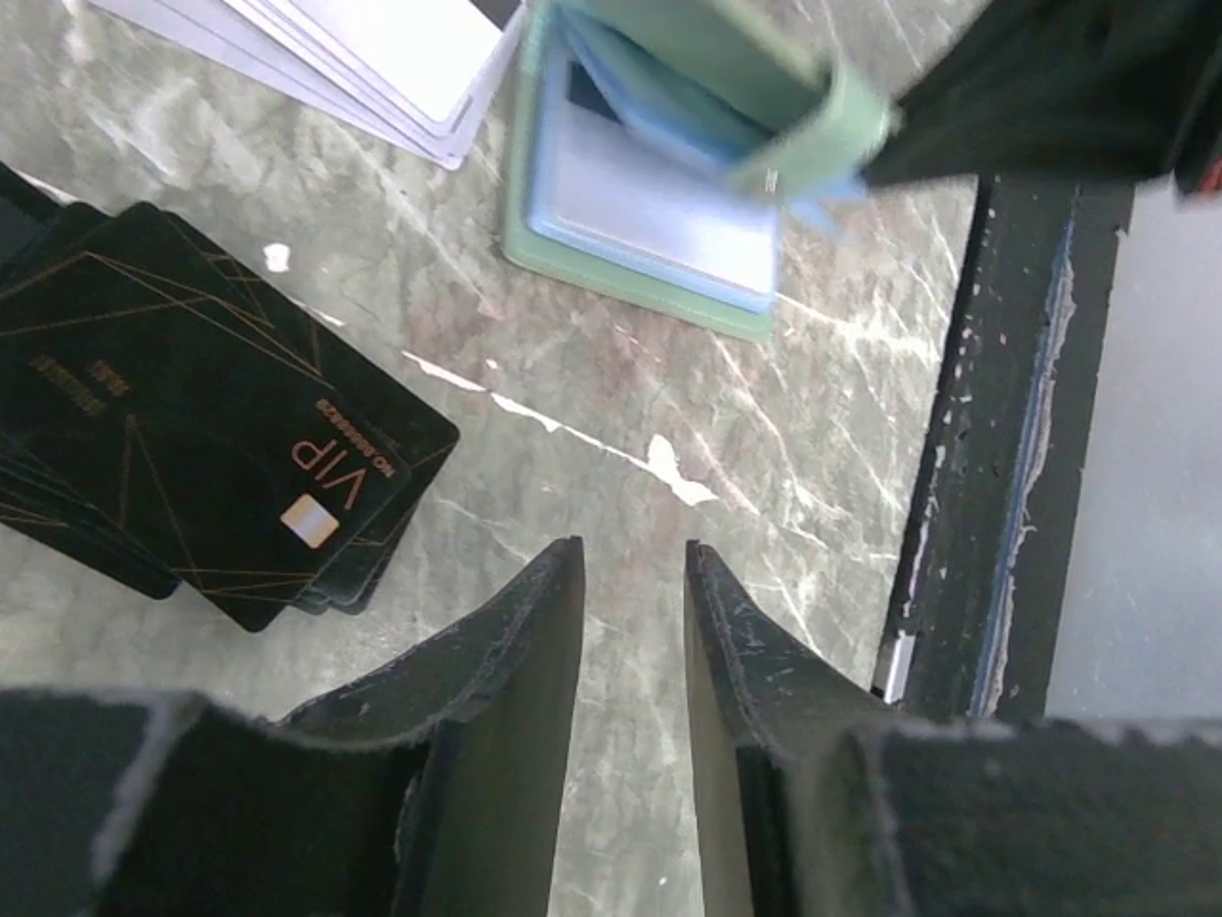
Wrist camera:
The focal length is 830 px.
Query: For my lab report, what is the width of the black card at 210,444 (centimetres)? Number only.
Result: 4.8
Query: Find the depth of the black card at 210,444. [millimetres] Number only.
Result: 185
